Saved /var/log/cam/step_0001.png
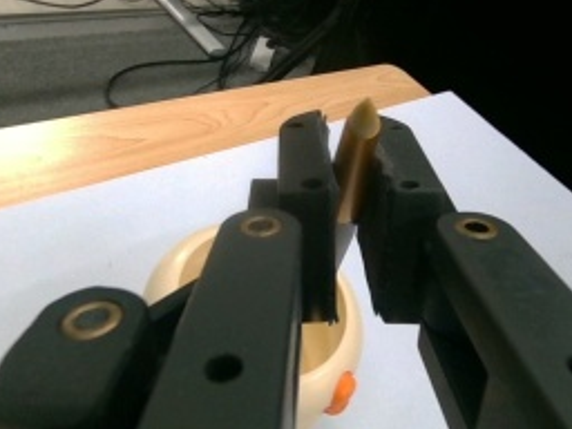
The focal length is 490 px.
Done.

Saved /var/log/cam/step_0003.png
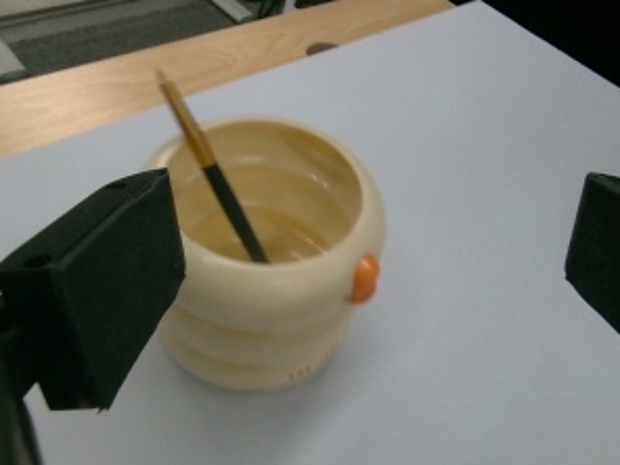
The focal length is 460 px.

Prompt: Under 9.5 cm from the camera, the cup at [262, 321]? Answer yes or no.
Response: No

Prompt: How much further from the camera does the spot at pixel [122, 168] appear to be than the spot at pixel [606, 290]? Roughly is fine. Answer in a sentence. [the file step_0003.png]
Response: The offset in depth of the spot at pixel [122, 168] relative to the spot at pixel [606, 290] is 23 cm.

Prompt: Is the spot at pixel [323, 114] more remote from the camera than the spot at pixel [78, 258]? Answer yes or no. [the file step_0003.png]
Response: Yes

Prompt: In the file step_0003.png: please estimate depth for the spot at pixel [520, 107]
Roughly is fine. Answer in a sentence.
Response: Along the camera's viewing axis, the spot at pixel [520, 107] is 43 cm out.

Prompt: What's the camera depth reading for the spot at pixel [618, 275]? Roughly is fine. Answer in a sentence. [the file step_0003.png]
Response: The spot at pixel [618, 275] appears at a camera distance of 8 cm.

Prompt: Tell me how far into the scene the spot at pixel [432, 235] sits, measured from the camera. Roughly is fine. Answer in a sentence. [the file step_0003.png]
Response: In camera coordinates, the spot at pixel [432, 235] has a depth of 31 cm.

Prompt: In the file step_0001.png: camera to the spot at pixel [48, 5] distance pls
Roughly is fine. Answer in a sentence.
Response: Along the camera's viewing axis, the spot at pixel [48, 5] is 164 cm out.

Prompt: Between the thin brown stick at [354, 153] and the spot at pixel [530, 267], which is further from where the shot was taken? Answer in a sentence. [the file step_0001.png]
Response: Of the spot at pixel [530, 267] and the thin brown stick at [354, 153], the more distant from the viewpoint is the thin brown stick at [354, 153].

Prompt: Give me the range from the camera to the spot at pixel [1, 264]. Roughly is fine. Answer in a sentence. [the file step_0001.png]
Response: The camera sees the spot at pixel [1, 264] at a depth of 30 cm.

